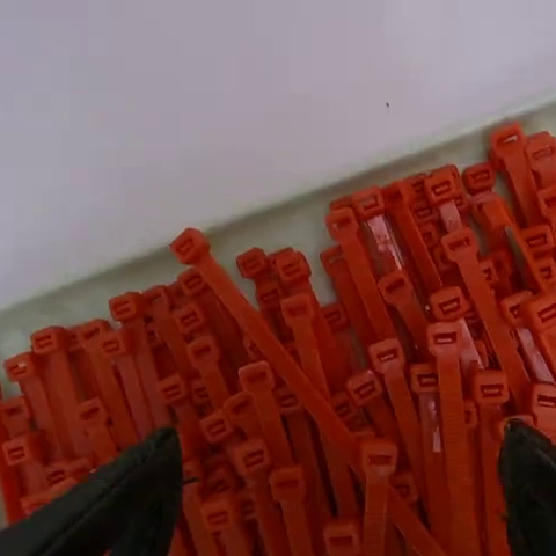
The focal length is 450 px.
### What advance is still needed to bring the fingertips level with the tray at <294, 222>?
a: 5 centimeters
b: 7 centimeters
b

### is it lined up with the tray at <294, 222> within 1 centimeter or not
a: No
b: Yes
a

